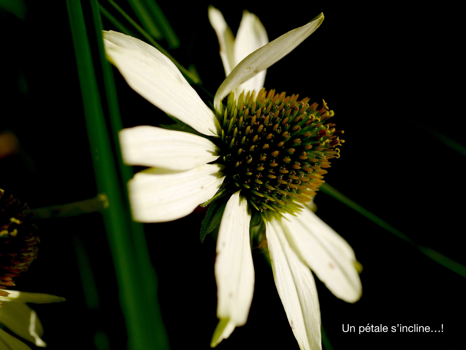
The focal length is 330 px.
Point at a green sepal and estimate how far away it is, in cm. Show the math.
Location: (212, 218)
Endpoints: (201, 241), (225, 201)
Apparent size = sqrt((225 - 201)^2 + (241 - 201)^2) = 47 px
Physical size: about 1.1 cm
Depth = focal length * physical size / apparent size = 330 * 1.1 / 47 = 7.7 cm
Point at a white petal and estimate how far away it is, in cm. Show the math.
Location: (159, 81)
Endpoints: (103, 32), (219, 134)
Apparent size = sqrt((219 - 103)^2 + (134 - 32)^2) = 154 px
Physical size: about 3.1 cm
Depth = focal length * physical size / apparent size = 330 * 3.1 / 154 = 6.6 cm
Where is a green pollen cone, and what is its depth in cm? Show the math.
Location: (276, 150)
Endpoints: (274, 90), (275, 217)
Apparent size = sqrt((275 - 274)^2 + (217 - 90)^2) = 127 px
Physical size: about 3.4 cm
Depth = focal length * physical size / apparent size = 330 * 3.4 / 127 = 8.8 cm
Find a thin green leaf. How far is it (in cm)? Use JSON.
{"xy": [217, 217], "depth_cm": 7.8}
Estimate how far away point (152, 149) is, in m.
0.060
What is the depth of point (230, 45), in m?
0.101
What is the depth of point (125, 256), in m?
0.050
